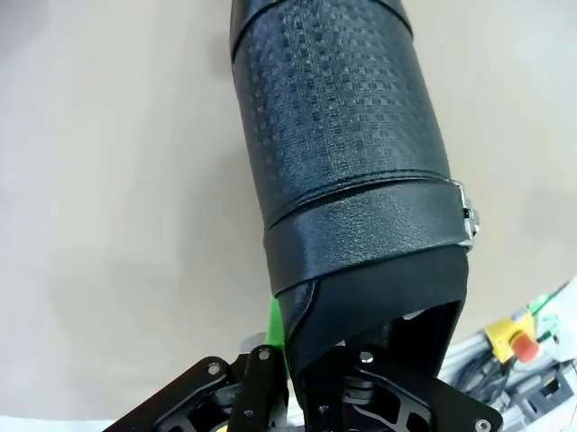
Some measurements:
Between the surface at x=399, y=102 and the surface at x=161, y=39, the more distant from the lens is the surface at x=161, y=39.
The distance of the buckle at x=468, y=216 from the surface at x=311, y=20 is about 3 inches.
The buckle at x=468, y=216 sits 4 inches from the camera.
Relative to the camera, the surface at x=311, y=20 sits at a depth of 4 inches.
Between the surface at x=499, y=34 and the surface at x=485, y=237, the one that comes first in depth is the surface at x=499, y=34.
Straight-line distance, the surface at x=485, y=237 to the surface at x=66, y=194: 12 inches.
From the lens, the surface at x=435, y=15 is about 6 inches away.
